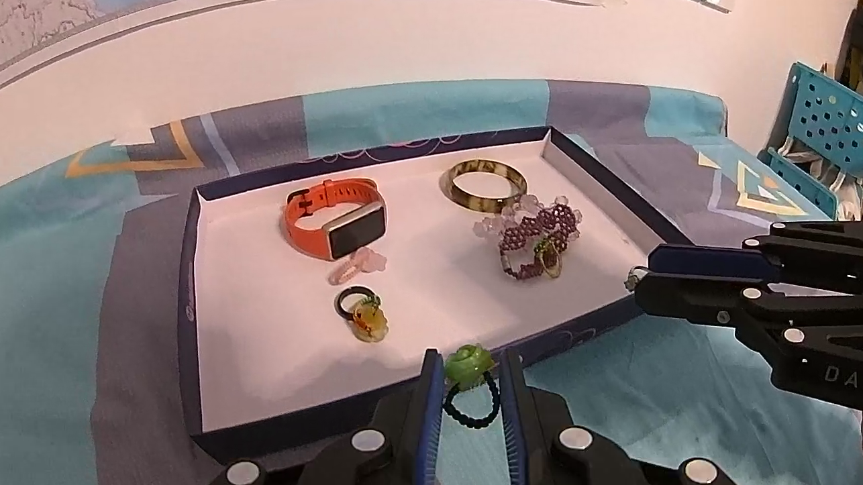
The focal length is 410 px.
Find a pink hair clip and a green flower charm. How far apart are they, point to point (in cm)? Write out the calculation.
Pink hair clip: at (365, 261), depth: about 23.2 cm
Green flower charm: at (466, 367), depth: about 12.3 cm
Offset across the image: about 6.6 cm
Depth offset = 23.2 - 12.3 = 10.9 cm
Distance = sqrt(offset across the image^2 + depth offset^2) = sqrt(6.6^2 + 10.9^2) = 12.7 cm
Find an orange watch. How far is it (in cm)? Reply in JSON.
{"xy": [347, 233], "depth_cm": 23.5}
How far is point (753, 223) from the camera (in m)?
0.33
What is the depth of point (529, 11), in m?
0.36
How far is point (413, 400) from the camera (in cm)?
9.5
